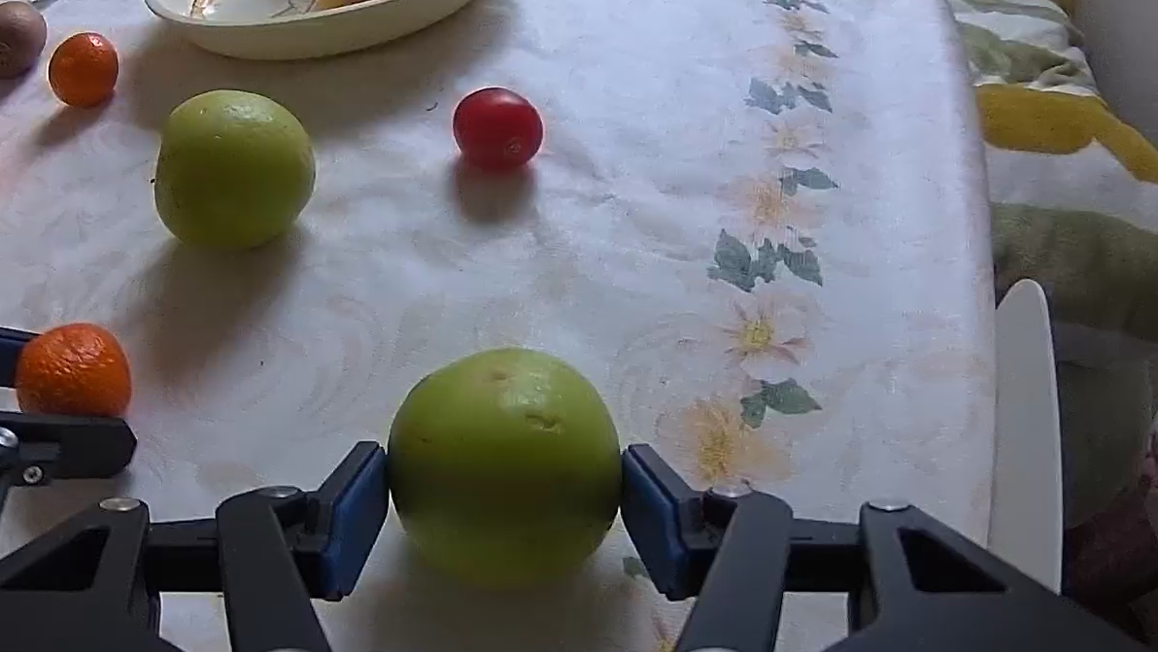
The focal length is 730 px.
Looking at the small red fruit located at x=496, y=125 and the brown kiwi, the one further back is the brown kiwi.
The breadth of the small red fruit located at x=496, y=125 is about 3.1 centimeters.
distance from the small red fruit located at x=496, y=125 to the brown kiwi located at x=5, y=42 is roughly 29.3 centimeters
